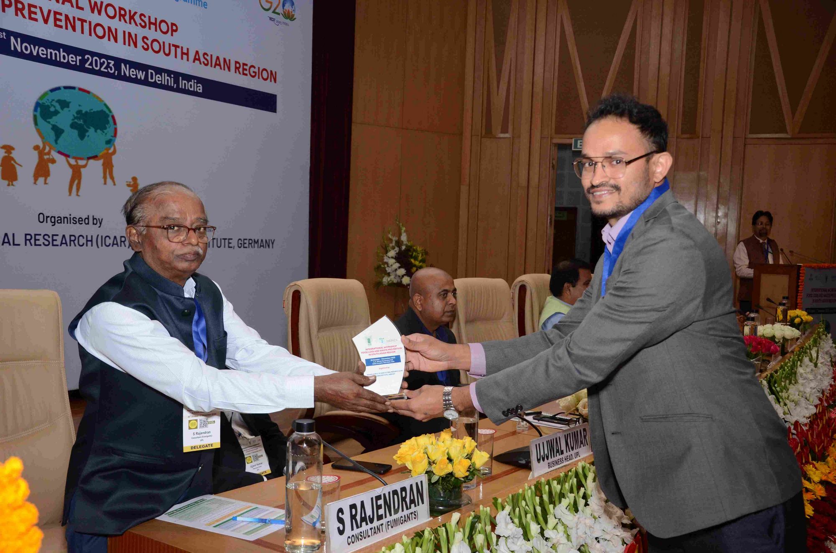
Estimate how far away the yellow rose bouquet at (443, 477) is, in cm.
156.4
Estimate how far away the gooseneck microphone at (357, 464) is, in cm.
171.1
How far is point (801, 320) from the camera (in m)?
5.00
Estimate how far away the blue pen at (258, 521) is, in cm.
157.2
